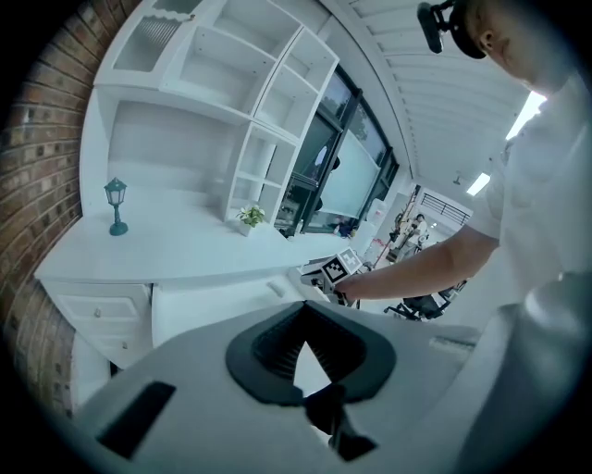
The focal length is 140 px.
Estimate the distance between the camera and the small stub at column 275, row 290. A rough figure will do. It's roughly 0.6 m from the lens.
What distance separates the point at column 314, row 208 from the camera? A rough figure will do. Estimated at 1.9 m.
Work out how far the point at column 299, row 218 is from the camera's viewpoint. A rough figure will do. 1.9 m or so.
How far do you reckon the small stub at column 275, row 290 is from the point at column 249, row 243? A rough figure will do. I get 0.2 m.
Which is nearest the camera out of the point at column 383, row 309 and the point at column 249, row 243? Closer: the point at column 249, row 243
